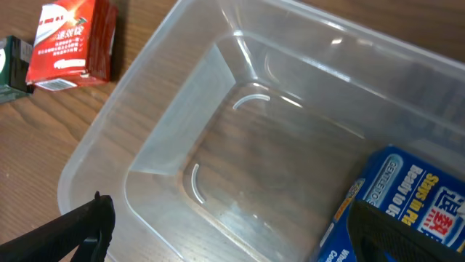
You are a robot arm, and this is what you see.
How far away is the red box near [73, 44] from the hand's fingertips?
0.202 m
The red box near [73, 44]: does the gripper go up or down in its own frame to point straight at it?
up
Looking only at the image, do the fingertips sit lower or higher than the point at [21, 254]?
higher
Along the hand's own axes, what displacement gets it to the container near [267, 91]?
right by 0.029 m; up by 0.020 m; forward by 0.115 m
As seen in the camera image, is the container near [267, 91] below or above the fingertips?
above
